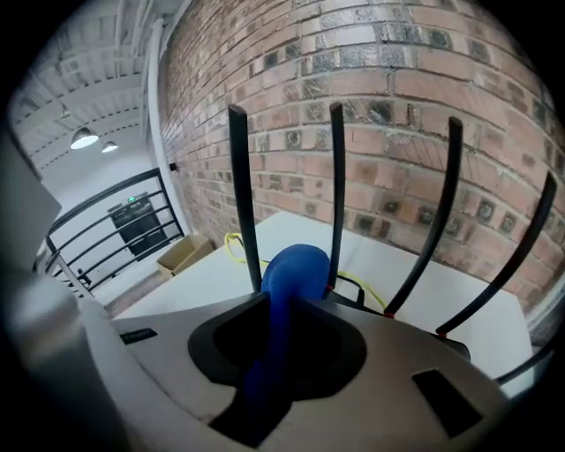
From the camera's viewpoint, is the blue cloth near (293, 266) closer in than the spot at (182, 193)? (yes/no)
yes

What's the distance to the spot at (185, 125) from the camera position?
65.7 cm

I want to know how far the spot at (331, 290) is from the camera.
14.9 cm

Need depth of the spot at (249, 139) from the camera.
39.9 cm

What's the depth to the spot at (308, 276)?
11.1 cm

